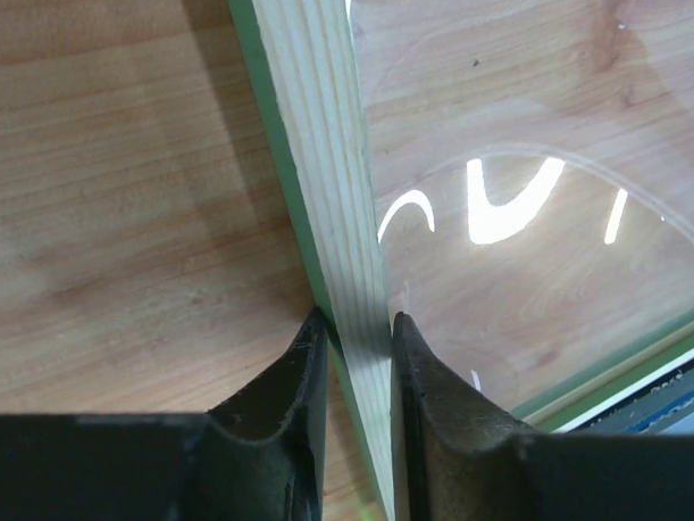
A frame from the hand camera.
Please identify which of the surface at <445, 15> and the surface at <17, 77> is nearest the camera.
=> The surface at <17, 77>
As seen in the photo, which lies farther from the camera: the surface at <686, 139> or the surface at <515, 107>?
=> The surface at <686, 139>
How much is the distance from the surface at <686, 139> to the surface at <381, 147>, in cm?
=> 13.4 centimetres
Give me the depth of the surface at <156, 400>. (Unit: cm)
=> 14.6 centimetres
